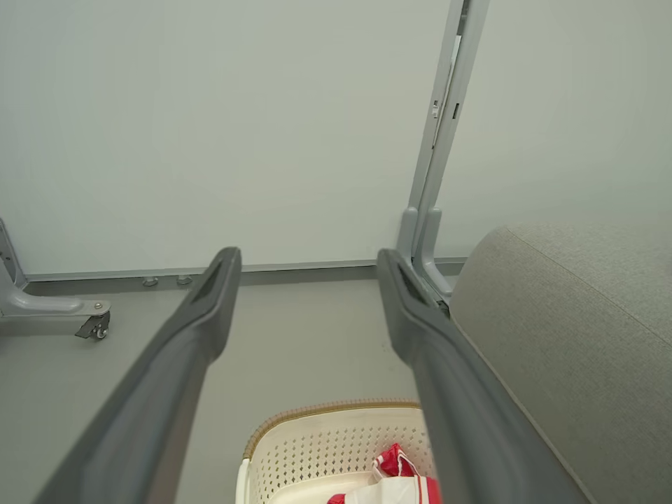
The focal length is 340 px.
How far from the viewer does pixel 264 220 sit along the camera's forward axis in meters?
0.812

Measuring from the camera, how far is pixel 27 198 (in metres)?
0.636

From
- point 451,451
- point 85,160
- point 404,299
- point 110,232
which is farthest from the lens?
point 110,232

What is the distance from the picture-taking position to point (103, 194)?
678mm

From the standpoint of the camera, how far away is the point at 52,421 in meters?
0.534

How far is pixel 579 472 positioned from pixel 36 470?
30.53 inches

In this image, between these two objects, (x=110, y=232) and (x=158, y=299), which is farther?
(x=158, y=299)

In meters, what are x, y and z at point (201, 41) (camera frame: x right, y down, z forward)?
(-0.247, -0.390, 0.592)

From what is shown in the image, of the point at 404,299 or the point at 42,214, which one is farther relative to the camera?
the point at 42,214

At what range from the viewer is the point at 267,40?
62.4cm

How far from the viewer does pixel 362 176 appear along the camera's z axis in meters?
0.825

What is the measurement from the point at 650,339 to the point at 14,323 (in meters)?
1.067

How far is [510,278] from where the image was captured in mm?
587

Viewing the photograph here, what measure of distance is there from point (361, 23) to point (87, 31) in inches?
19.87

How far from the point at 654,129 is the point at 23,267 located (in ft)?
5.423

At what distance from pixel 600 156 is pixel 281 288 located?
3.068 feet

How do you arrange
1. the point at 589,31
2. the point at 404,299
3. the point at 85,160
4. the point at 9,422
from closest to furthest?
the point at 404,299
the point at 9,422
the point at 85,160
the point at 589,31

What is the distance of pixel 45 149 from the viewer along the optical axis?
0.601 metres

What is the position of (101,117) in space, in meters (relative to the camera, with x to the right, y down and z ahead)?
(-0.453, -0.261, 0.604)

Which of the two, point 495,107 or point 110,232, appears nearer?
point 110,232

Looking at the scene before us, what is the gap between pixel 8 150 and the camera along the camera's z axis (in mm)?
581

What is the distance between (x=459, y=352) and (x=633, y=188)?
1.325 m

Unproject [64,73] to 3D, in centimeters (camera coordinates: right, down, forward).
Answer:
(-49.2, -32.5, 55.0)
